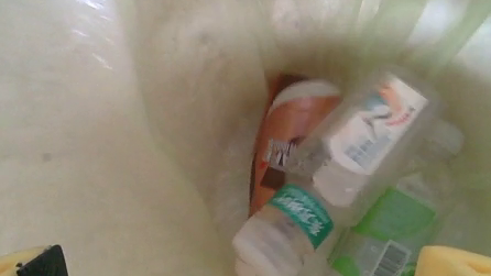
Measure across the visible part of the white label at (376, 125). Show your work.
Real size ~ 3.3 cm
Endpoints: (357, 110), (397, 142)
Apparent size = sqrt((397 - 357)**2 + (142 - 110)**2) = 51 px
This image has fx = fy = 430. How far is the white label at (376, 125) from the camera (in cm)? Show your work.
Distance from the camera = focal length * real size / apparent size = 430 * 3.3 / 51 = 27.8 cm
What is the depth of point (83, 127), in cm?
18.4
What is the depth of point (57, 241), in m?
0.164
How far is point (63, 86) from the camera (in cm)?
16.8
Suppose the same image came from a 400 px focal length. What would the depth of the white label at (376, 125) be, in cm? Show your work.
Distance from the camera = focal length * real size / apparent size = 400 * 3.3 / 51 = 25.9 cm
